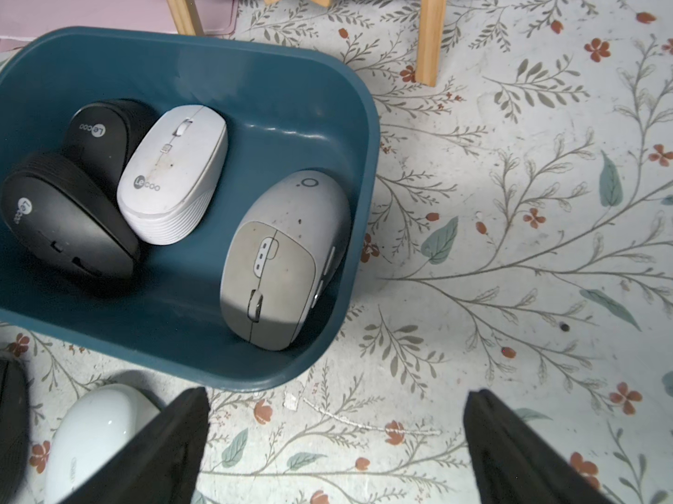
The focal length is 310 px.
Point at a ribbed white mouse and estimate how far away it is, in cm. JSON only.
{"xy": [173, 171], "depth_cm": 20.5}
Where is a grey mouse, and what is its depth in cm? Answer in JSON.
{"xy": [279, 264], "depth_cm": 17.1}
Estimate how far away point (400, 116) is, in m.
0.23
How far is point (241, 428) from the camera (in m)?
0.20
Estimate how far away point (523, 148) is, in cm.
21.1
